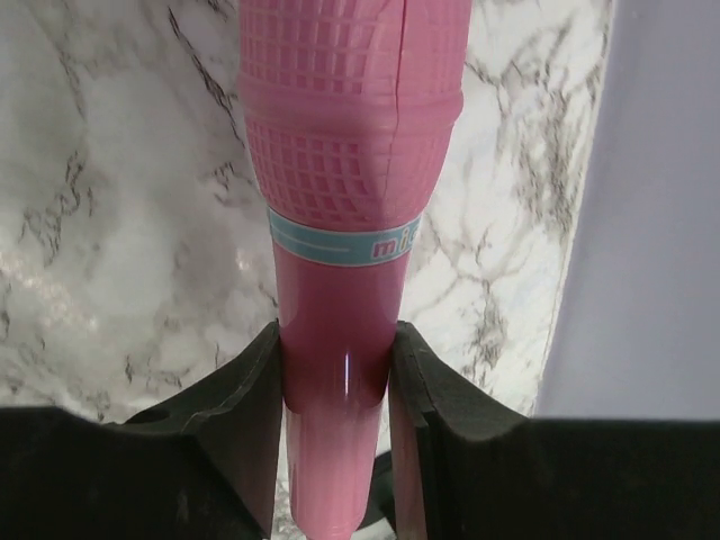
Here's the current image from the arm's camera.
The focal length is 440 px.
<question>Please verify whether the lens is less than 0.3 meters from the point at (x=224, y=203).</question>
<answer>yes</answer>
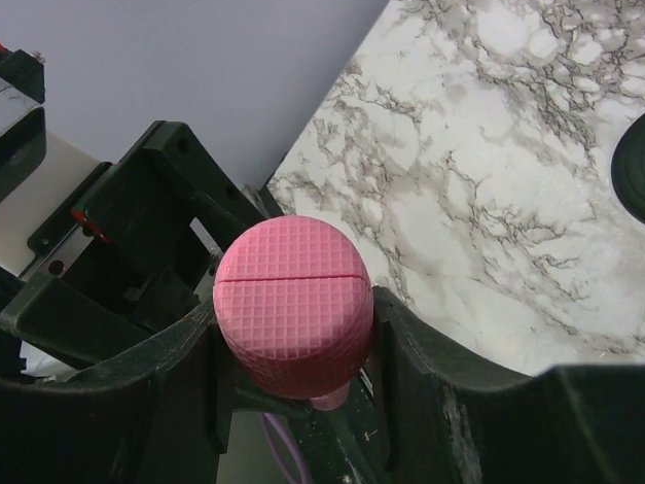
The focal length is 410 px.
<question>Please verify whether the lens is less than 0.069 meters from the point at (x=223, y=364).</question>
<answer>no</answer>
